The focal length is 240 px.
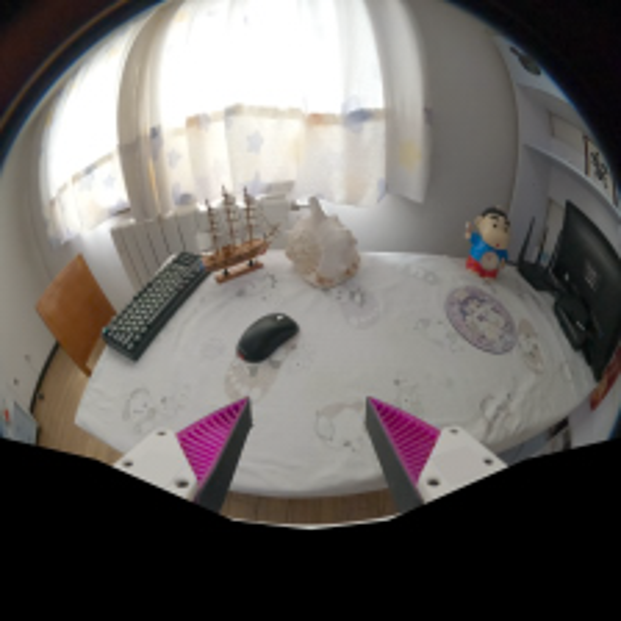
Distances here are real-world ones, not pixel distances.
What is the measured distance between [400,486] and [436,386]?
14.03 inches

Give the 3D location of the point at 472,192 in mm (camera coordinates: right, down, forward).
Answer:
(662, -478, 735)

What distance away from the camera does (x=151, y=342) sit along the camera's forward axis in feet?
1.42

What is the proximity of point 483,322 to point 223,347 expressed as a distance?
0.59m

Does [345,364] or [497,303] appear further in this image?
[497,303]

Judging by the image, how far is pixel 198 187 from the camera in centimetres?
70.3

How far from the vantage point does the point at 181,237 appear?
83.0 centimetres

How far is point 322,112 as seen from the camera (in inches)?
21.11

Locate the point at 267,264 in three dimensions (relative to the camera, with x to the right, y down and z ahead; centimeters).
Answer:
(-11.8, -12.2, 64.9)

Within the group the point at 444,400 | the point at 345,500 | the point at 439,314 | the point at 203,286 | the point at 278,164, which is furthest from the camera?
the point at 345,500

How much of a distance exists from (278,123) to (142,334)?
74.4 centimetres

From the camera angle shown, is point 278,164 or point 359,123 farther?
point 278,164

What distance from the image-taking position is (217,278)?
23.11 inches

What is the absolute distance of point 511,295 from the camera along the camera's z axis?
55.1cm

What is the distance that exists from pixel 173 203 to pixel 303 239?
59.2 centimetres

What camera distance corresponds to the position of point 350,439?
1.026 ft

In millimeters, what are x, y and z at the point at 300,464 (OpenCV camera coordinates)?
(-14, 214, 286)

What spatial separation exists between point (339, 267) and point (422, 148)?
50.9cm

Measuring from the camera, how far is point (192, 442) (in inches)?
3.48

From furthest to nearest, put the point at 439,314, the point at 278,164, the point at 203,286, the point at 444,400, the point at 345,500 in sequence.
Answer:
the point at 345,500
the point at 278,164
the point at 203,286
the point at 439,314
the point at 444,400

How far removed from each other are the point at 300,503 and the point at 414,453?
106.2cm

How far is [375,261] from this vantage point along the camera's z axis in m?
0.66

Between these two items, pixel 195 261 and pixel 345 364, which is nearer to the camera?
pixel 345 364
